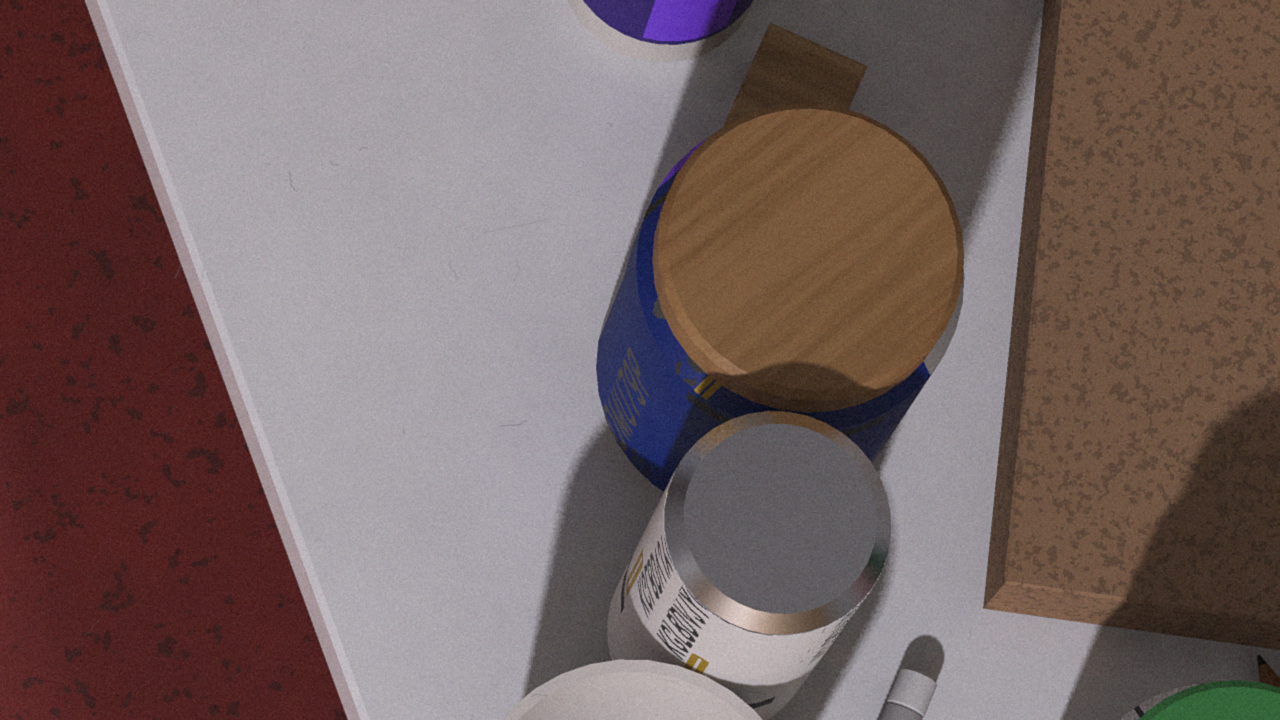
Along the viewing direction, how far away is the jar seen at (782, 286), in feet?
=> roughly 3.8 ft
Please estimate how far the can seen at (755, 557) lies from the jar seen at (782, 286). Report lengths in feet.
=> roughly 0.2 ft
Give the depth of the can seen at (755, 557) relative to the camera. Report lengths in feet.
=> roughly 3.7 ft
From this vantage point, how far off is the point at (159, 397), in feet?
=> roughly 6.2 ft
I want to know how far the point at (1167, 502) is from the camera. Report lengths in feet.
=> roughly 4.1 ft
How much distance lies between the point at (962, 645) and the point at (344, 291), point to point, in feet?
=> roughly 0.6 ft
